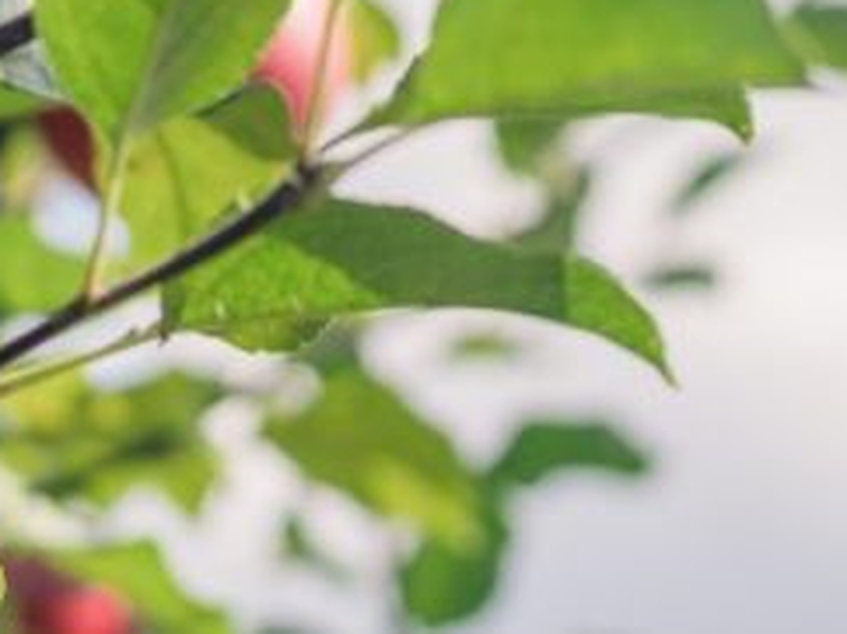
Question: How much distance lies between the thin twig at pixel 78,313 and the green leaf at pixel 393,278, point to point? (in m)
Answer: 0.058

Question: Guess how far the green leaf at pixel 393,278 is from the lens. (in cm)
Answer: 70.8

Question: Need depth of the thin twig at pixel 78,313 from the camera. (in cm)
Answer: 69.3

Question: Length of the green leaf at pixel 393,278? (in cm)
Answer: 8.6

